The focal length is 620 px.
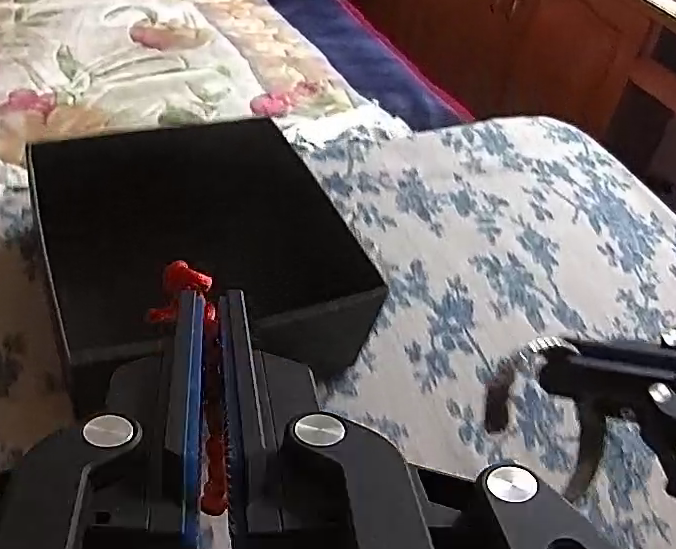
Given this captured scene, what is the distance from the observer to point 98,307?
10.52 inches

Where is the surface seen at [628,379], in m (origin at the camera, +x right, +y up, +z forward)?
(0.104, -0.041, 0.200)

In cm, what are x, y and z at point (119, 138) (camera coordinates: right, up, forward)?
(-10.3, 6.4, 27.4)

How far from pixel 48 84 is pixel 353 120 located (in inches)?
19.33

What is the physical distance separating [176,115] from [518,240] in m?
0.632

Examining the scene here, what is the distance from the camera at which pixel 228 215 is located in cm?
32.5

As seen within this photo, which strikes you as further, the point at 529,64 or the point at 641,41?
the point at 529,64

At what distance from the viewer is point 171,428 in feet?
0.271

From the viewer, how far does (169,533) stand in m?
0.068

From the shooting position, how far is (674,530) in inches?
10.10

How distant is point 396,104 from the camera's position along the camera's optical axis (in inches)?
40.70

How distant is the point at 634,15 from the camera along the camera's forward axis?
117.3cm

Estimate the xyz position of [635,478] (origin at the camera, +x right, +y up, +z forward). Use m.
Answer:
(0.153, -0.108, 0.275)

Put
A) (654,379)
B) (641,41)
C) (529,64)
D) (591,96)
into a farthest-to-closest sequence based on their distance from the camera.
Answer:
(529,64) → (591,96) → (641,41) → (654,379)

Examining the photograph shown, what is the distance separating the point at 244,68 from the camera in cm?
100.5

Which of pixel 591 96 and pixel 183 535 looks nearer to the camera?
pixel 183 535

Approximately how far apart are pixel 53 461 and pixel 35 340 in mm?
204

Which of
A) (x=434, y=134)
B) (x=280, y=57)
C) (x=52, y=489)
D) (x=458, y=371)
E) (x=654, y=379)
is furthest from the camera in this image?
(x=280, y=57)

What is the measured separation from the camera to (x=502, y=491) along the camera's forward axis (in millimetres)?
75

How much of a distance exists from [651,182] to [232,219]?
1.610 meters

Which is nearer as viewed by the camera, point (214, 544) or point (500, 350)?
point (214, 544)

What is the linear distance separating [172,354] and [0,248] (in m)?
0.228

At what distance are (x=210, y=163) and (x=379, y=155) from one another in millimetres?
141
